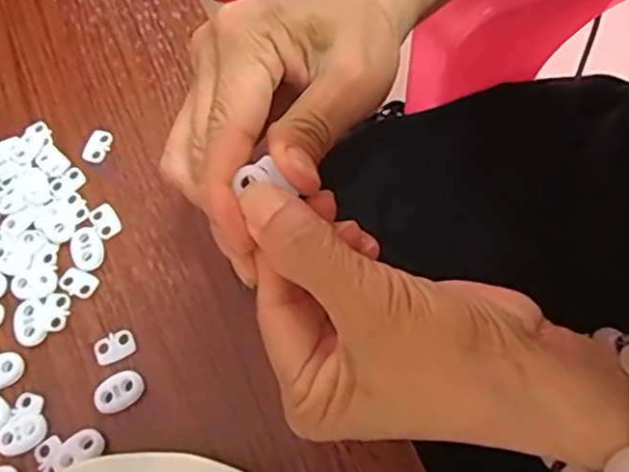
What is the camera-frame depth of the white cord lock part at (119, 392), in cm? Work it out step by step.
Opposite edges: (95, 408), (142, 377)
True span across the view ≈ 2.5 cm
Span in pixels = √((142 − 95)² + (408 − 377)²) = 56 px
Focal length ≈ 640 px
Depth = focal length × true span / span in pixels = 640 × 2.5 / 56 = 28.6 cm
